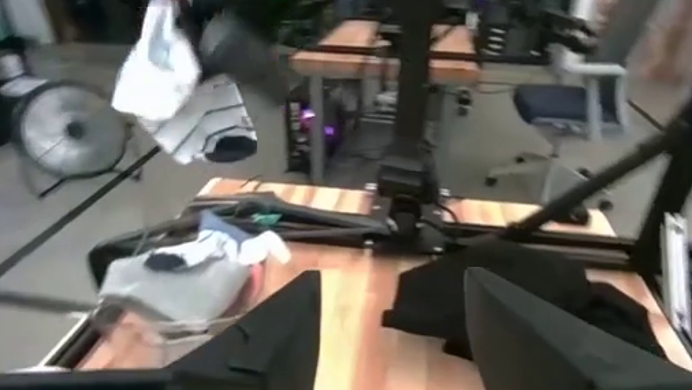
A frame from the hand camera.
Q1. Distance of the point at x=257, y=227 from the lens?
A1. 2.4 feet

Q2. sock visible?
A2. yes

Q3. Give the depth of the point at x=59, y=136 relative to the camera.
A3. 8.5 feet

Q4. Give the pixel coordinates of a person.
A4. not in this picture

